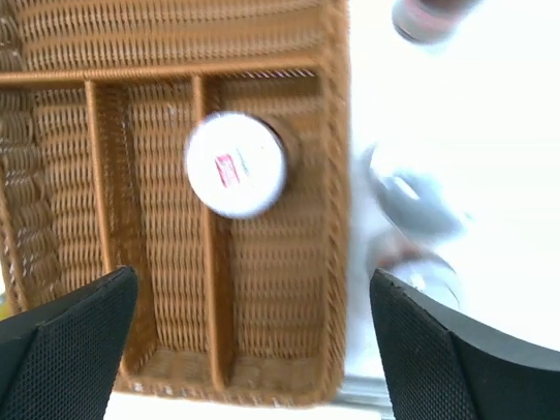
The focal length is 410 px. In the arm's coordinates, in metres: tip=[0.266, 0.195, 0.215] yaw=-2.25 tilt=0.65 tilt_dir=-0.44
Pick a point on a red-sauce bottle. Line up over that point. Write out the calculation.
Red-sauce bottle: at (431, 6)
Spot straight below the gripper: (307, 190)
Error right in the picture ~ 0.075 m
Error up in the picture ~ 0.120 m
Picture right, in the arm's axes = (cos(yaw), sin(yaw)) = (cos(-2.25), sin(-2.25)) = (-0.628, -0.778)
Picture up, in the arm's axes = (-sin(yaw), cos(yaw)) = (0.778, -0.628)
Move = error right * picture right + error up * picture up = 0.075 * (-0.628, -0.778) + 0.120 * (0.778, -0.628) = (0.046, -0.134) m
Goal = tip + move = (0.266, 0.195) + (0.046, -0.134) = (0.312, 0.061) m
Length of the move = sqrt(0.046**2 + (-0.134)**2) = 0.142 m
Lined up to begin with (within 0.02 m)? 0.142 >= 0.02, so no
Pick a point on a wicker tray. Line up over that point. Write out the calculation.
Wicker tray: at (91, 77)
Spot straight below the gripper: (307, 190)
Error right in the picture ~ -0.152 m
Error up in the picture ~ 0.088 m
Picture right, in the arm's axes = (cos(yaw), sin(yaw)) = (cos(-2.25), sin(-2.25)) = (-0.628, -0.778)
Picture up, in the arm's axes = (-sin(yaw), cos(yaw)) = (0.778, -0.628)
Move = error right * picture right + error up * picture up = -0.152 * (-0.628, -0.778) + 0.088 * (0.778, -0.628) = (0.164, 0.063) m
Goal = tip + move = (0.266, 0.195) + (0.164, 0.063) = (0.430, 0.258) m
Length of the move = sqrt(0.164**2 + 0.063**2) = 0.176 m
Lined up to begin with (within 0.02 m)? 0.176 >= 0.02, so no
